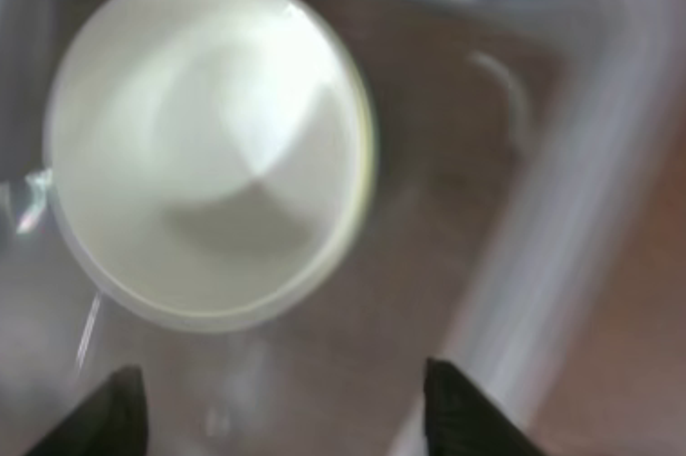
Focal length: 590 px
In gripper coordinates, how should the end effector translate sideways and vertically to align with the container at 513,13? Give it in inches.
Move 3.4 in right and 1.5 in up.
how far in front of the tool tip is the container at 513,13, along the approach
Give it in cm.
15.0 cm from the fingertips.
